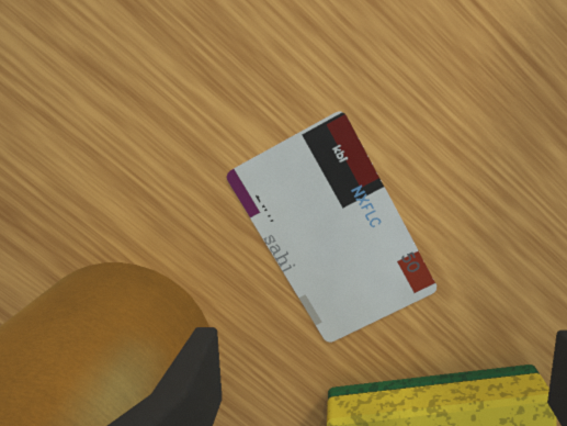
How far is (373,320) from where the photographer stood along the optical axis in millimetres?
219

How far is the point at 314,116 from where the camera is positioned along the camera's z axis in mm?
199

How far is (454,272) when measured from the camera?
0.689 ft

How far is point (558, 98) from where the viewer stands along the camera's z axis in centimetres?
18.6

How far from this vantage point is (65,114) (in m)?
0.209

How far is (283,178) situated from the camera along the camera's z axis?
0.206m

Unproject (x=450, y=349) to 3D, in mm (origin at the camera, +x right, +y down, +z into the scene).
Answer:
(73, 60, 220)

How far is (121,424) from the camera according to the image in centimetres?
9.9

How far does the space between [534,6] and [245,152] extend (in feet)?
0.397

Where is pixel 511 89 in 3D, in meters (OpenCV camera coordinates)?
(0.087, -0.047, 0.187)

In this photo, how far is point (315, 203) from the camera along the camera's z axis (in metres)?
0.207

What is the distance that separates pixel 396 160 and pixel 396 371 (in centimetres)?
9.5
